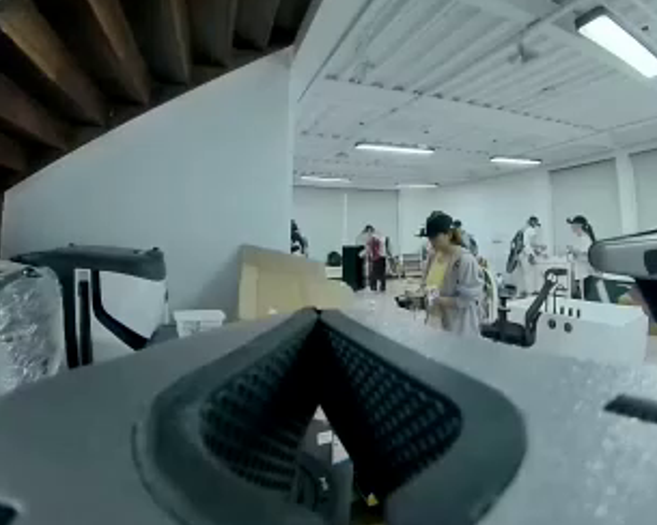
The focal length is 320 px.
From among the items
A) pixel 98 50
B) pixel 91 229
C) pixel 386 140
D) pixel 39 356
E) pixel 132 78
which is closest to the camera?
pixel 39 356

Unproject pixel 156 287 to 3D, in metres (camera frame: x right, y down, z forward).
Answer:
(-0.788, 0.149, 1.444)

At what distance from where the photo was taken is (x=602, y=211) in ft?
14.926

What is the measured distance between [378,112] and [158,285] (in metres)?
2.938

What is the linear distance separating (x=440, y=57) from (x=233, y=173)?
6.023 ft

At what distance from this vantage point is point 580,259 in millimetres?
3697

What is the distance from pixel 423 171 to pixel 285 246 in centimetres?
399.7

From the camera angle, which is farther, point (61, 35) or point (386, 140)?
point (386, 140)

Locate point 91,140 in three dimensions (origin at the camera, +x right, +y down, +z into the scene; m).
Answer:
(-1.380, -0.616, 1.520)

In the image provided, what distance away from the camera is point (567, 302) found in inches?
126.77

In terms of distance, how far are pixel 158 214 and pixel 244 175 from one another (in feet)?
1.889

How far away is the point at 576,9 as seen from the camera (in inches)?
50.12

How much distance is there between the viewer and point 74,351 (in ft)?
4.022

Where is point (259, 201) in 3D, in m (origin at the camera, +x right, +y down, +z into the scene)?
(-0.436, -0.376, 2.011)

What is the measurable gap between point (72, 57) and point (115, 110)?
2.067ft

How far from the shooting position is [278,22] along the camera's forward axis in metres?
1.620

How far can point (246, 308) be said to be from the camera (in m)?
1.375

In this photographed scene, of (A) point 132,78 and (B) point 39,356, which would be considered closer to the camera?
(B) point 39,356

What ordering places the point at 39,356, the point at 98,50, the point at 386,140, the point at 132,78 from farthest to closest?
the point at 386,140
the point at 132,78
the point at 98,50
the point at 39,356

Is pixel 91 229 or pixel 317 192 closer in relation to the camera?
pixel 91 229

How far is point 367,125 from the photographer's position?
3.824m

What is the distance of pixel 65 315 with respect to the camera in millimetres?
1206

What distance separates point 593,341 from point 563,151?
348.1cm
